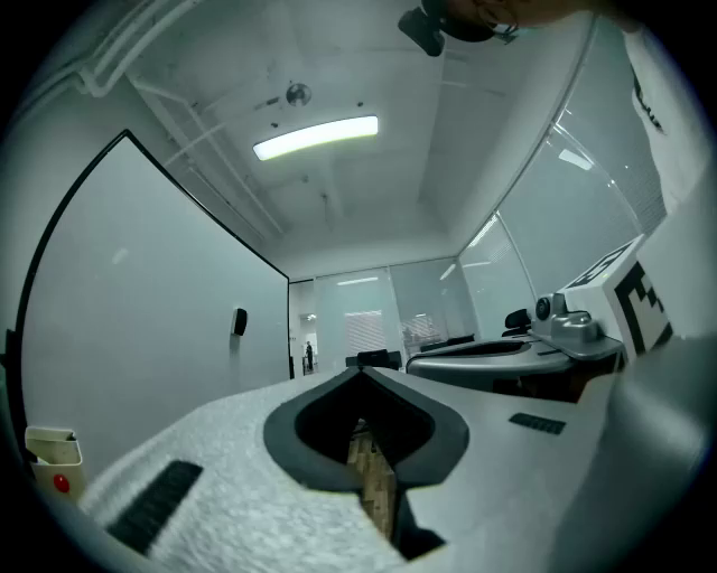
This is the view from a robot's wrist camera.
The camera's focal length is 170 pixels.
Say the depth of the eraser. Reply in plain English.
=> The distance from the camera to the eraser is 2.0 feet.
